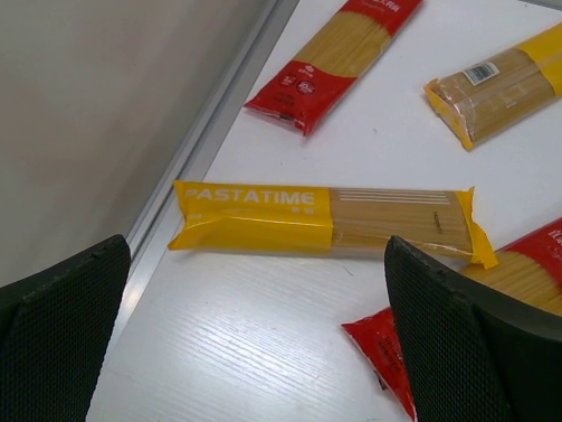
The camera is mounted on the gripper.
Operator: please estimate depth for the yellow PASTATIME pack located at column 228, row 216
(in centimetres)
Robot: 42.0 centimetres
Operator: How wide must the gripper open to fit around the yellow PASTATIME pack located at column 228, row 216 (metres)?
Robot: 0.068 metres
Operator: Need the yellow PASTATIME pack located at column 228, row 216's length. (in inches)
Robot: 5.5 inches
